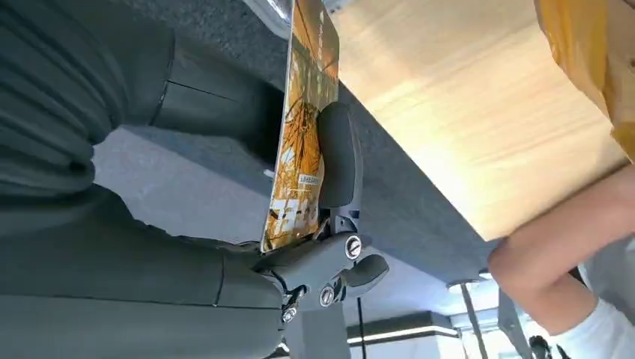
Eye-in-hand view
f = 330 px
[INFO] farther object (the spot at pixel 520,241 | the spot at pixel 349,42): the spot at pixel 520,241
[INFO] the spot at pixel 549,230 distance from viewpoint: 42.0 centimeters
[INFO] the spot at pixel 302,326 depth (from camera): 104.6 centimeters
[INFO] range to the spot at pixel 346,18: 18.6 centimeters
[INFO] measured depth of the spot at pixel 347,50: 20.5 centimeters
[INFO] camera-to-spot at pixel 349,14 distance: 18.5 centimeters
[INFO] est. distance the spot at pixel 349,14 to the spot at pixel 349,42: 1.8 centimeters
